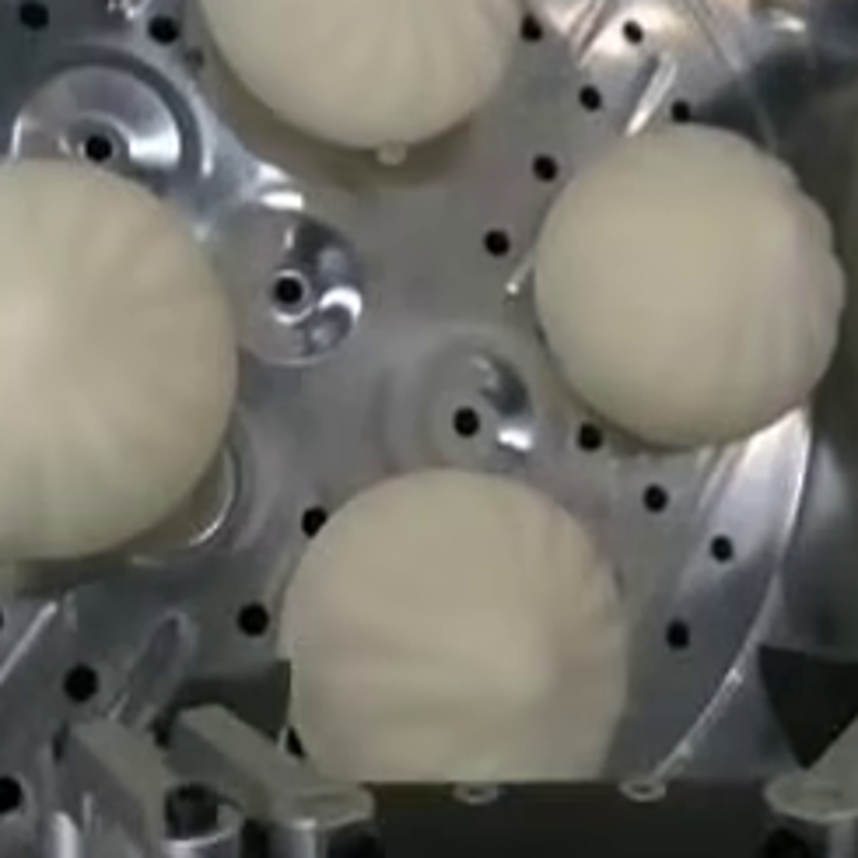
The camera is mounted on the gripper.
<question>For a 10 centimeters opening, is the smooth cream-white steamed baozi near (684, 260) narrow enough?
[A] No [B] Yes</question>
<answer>B</answer>
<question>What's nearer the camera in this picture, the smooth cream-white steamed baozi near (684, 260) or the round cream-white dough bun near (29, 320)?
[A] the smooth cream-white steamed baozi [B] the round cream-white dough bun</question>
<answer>B</answer>
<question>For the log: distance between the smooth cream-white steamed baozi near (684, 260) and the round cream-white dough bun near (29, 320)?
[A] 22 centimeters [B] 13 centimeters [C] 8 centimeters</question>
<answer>B</answer>
